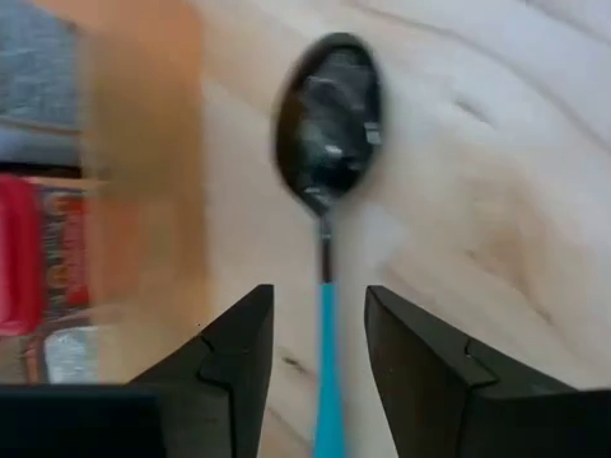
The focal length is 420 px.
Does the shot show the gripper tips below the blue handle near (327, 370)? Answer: no
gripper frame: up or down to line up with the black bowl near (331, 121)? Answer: up
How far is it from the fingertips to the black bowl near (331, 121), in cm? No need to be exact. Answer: 7 cm
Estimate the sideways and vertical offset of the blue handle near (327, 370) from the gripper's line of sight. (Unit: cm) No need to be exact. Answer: right: 1 cm, down: 5 cm
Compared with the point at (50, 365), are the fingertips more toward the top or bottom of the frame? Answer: top
